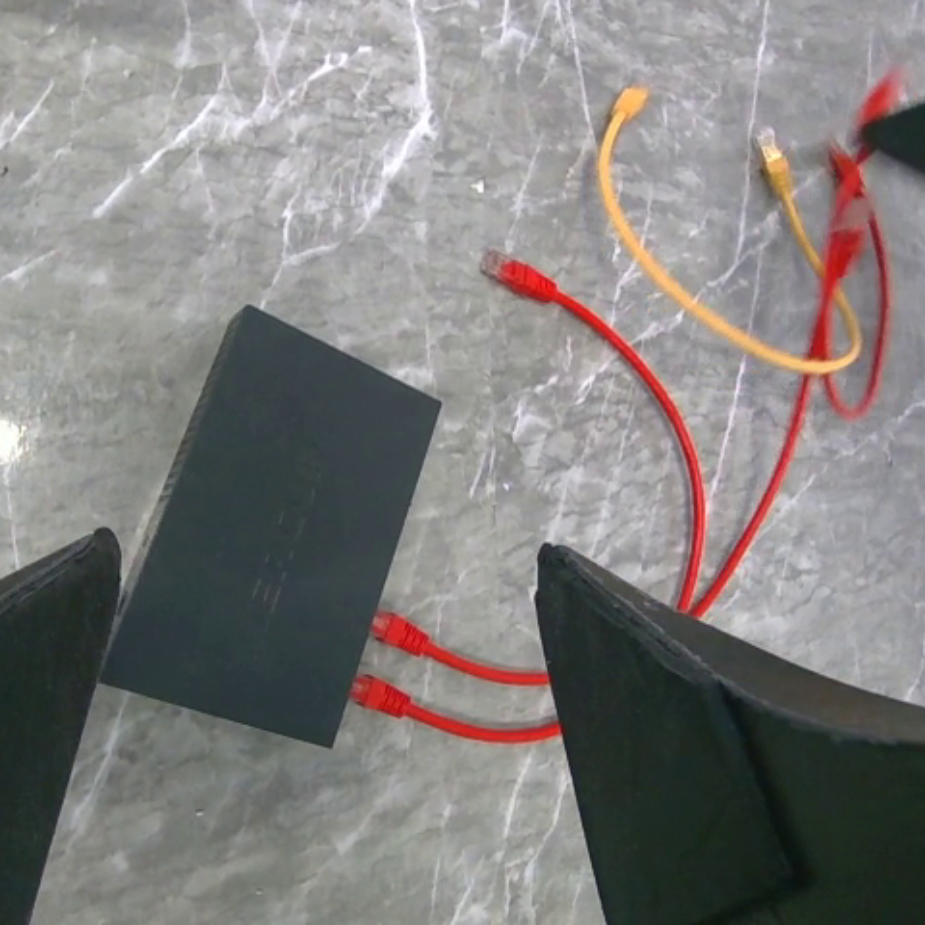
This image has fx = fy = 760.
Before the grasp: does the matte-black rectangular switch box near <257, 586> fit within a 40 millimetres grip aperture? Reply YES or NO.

NO

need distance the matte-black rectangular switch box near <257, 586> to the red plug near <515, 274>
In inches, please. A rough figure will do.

Approximately 8 inches.

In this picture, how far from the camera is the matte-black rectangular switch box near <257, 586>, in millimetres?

That's 302 millimetres.

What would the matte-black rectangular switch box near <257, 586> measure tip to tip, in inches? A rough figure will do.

Looks like 6 inches.

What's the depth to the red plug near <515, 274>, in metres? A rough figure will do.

0.39 metres from the camera.

